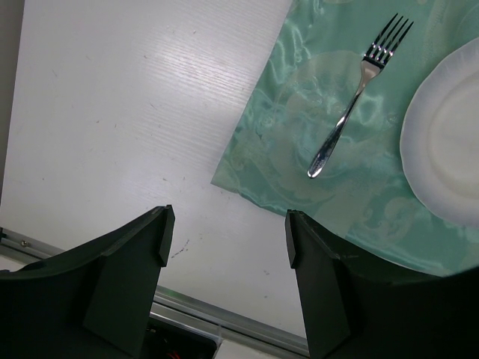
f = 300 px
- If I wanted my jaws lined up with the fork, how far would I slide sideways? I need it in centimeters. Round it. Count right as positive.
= 16
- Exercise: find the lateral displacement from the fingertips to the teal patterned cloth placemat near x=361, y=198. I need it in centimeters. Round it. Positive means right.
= 16
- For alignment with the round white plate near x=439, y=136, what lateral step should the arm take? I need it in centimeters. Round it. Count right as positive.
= 23
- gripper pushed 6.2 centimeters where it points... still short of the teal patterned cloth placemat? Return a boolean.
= True
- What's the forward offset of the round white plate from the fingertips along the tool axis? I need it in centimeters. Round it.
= 17
